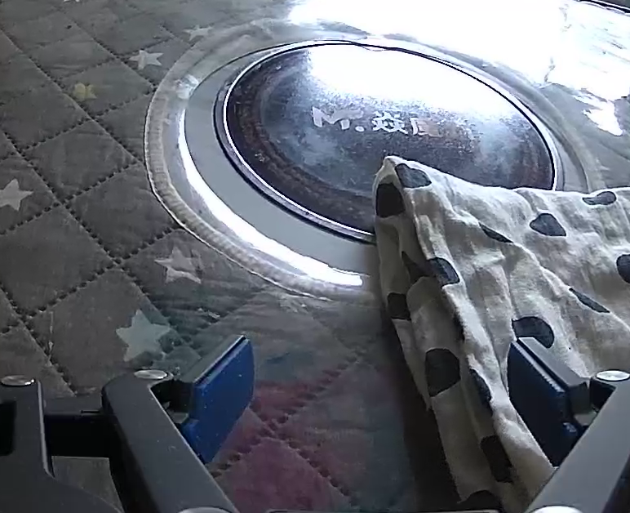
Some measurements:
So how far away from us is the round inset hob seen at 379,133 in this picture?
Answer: approx. 40.9 centimetres
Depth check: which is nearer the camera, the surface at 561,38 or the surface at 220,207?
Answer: the surface at 220,207
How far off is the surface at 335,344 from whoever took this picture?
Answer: approx. 28.5 centimetres
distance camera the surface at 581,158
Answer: approx. 42.4 centimetres
